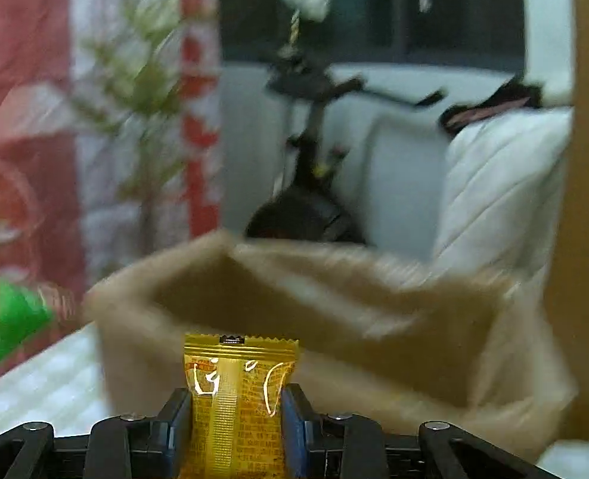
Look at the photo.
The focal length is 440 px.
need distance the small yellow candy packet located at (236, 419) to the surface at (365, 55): 1.76 meters
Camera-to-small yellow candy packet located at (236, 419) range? 0.12 meters
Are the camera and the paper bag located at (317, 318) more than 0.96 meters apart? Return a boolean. False
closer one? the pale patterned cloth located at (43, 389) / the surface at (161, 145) The pale patterned cloth located at (43, 389)
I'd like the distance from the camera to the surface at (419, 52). 1.53 meters
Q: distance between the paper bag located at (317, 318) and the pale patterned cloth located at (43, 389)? 0.40 meters
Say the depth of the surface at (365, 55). 1.66 meters
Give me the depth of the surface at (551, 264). 0.57 meters
